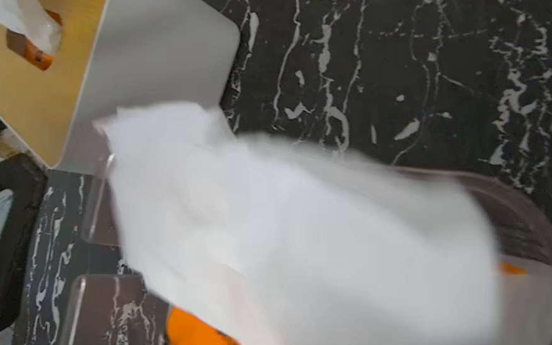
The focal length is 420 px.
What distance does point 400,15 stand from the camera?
0.762 feet

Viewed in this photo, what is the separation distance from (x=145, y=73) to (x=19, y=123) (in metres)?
0.104

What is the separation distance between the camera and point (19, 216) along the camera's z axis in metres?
0.209

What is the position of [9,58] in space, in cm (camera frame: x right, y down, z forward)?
(-19.7, -7.9, 35.3)

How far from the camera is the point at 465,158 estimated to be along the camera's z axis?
19.2 centimetres

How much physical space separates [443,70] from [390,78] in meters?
0.030

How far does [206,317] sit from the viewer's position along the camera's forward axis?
110mm

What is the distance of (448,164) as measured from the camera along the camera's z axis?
0.198 meters

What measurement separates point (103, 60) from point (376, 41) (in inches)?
6.19

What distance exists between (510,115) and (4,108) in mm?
344

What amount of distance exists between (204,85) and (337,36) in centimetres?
10.2

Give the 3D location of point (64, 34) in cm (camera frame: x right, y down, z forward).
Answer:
(-13.0, -7.9, 29.1)

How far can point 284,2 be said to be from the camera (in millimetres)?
300

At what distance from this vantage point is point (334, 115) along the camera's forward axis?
0.252 meters

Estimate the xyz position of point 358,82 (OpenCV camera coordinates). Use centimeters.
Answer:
(4.9, -4.8, 24.5)

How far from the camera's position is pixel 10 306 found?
0.700 ft

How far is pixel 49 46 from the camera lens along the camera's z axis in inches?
11.33
